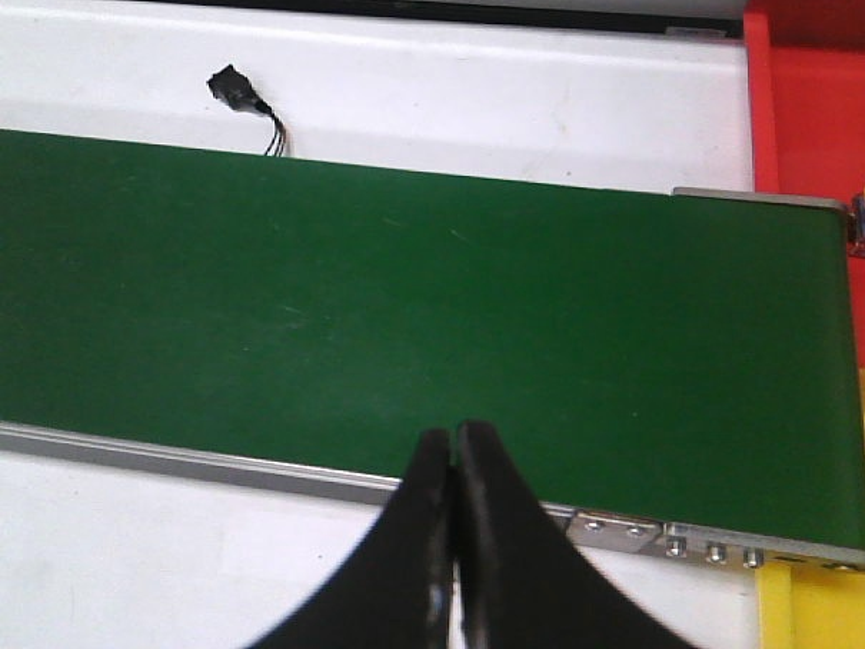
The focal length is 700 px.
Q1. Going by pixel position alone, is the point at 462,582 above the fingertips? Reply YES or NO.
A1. NO.

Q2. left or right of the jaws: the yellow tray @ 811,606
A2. Right.

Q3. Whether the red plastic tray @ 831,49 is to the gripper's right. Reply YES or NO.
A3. YES.

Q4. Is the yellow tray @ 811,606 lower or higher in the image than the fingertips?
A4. Lower.

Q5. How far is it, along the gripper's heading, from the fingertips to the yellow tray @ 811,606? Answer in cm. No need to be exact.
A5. About 15 cm.

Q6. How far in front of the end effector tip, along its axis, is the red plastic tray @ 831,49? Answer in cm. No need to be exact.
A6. About 38 cm.

